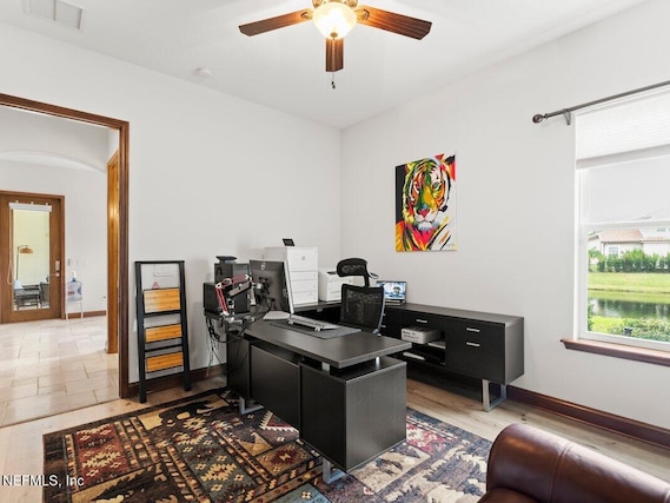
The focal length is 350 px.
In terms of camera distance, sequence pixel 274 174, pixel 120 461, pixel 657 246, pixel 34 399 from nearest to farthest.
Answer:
pixel 120 461, pixel 657 246, pixel 34 399, pixel 274 174

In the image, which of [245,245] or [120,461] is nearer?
[120,461]

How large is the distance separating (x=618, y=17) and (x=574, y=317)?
2.17 metres

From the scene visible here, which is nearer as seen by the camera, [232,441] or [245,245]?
[232,441]

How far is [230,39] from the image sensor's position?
277cm

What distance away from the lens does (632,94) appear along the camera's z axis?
2.43 meters

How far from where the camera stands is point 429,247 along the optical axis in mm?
3696

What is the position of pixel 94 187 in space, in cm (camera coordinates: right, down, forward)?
(-472, -125, 686)

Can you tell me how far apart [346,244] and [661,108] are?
321cm

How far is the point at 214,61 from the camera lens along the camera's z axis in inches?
122

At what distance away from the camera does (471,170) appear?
3.35m

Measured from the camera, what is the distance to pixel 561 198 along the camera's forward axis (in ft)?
9.11

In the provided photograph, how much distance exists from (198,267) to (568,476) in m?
3.25

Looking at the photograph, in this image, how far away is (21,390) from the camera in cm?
321

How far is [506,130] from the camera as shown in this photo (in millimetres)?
3104

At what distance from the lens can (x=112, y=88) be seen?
119 inches

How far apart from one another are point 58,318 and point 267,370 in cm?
618

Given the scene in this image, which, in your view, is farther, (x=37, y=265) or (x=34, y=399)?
(x=37, y=265)

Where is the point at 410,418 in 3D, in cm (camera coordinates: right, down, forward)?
(58, 129, 273)

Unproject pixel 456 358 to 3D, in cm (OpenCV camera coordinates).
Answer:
(103, 91, 301)

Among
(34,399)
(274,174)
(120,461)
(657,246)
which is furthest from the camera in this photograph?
(274,174)

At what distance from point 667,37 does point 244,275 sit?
337 cm

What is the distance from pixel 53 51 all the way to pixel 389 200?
10.9 feet
